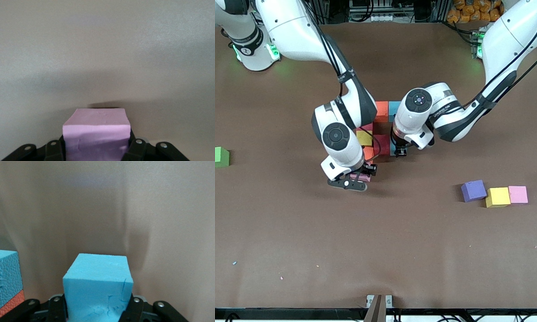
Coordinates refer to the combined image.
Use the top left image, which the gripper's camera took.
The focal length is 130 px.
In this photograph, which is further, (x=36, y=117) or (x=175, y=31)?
(x=36, y=117)

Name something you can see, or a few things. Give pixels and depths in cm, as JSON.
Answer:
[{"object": "pink block", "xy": [97, 132], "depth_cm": 11.4}]

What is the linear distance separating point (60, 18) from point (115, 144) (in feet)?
0.550

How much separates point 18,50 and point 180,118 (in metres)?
0.251

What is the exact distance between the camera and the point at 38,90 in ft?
0.636

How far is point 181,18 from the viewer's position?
0.161m

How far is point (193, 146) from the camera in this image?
0.188m

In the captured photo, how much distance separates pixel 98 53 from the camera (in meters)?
0.177

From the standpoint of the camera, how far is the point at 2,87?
0.650 ft

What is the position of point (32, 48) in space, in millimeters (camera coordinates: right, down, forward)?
(-108, -46, 184)

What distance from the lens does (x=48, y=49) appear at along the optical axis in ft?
0.598

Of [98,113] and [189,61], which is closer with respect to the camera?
[98,113]

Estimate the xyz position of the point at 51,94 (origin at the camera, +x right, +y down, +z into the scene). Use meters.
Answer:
(-0.084, 0.020, 0.193)

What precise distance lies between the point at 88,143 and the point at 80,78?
0.311 ft

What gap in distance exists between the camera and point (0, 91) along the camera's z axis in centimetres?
20.0

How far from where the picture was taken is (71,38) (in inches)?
6.96

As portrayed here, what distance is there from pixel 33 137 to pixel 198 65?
0.880ft

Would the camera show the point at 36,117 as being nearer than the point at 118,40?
No
